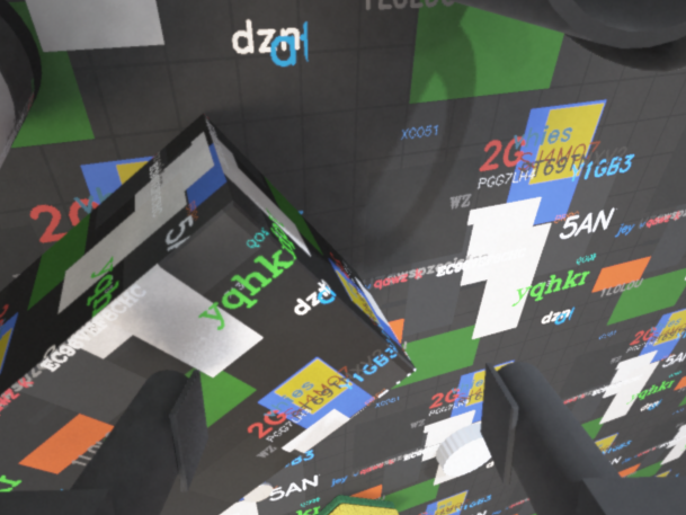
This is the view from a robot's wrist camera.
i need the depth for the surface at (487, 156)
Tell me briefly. Roughly 216 mm.
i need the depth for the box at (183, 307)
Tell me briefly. Roughly 124 mm.
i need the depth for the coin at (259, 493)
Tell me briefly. Roughly 313 mm.
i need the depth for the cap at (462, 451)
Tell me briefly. Roughly 359 mm.
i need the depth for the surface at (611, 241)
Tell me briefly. Roughly 289 mm.
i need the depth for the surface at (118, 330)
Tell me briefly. Roughly 121 mm.
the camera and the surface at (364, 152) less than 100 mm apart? no
